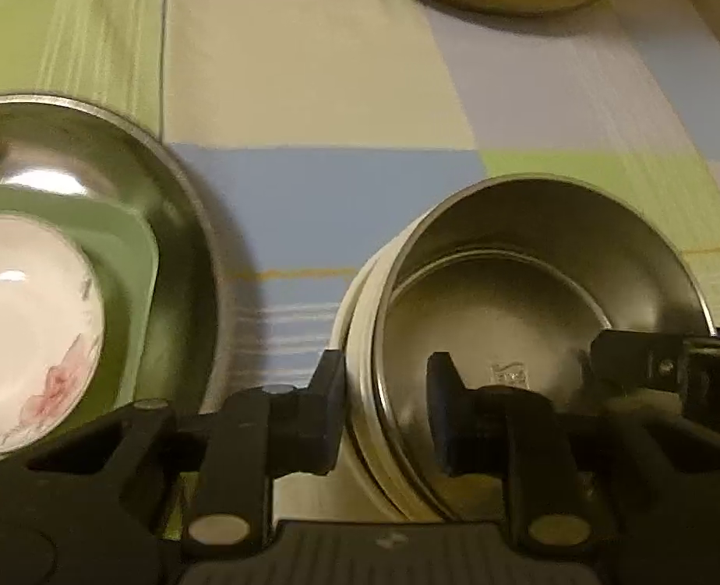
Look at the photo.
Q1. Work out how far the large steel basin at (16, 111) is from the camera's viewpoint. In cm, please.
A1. I'd estimate 23.2 cm.

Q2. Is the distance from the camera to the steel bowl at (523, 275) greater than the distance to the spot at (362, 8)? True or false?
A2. False

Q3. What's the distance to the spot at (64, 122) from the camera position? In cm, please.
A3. Somewhere near 23.7 cm.

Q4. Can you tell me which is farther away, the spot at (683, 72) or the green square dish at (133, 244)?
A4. That would be the spot at (683, 72).

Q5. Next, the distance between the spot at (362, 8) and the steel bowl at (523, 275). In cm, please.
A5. ~22.9 cm

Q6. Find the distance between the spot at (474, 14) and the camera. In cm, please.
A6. The spot at (474, 14) sits about 35.7 cm away.

